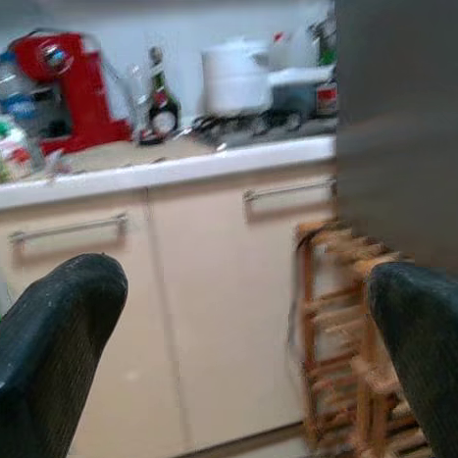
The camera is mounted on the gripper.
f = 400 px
Operator: Find the true width of the white pot. In cm, please.
Robot: 15.9
Operator: Identify whichever of the dark bottle and the red coffee machine lies farther from the camera.
Robot: dark bottle
Operator: Now determine: the counter or the white pot, which is farther from the camera?
Robot: white pot
